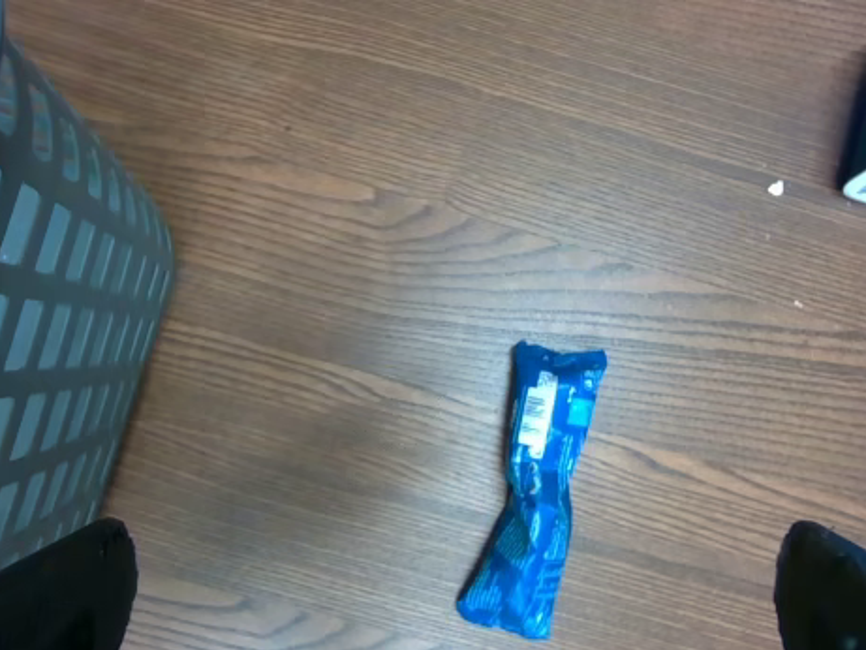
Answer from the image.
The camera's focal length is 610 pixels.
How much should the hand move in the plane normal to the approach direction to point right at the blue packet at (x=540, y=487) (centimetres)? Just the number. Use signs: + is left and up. (-5.7, -17.8)
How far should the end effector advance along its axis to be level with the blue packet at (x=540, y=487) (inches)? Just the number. 9.1
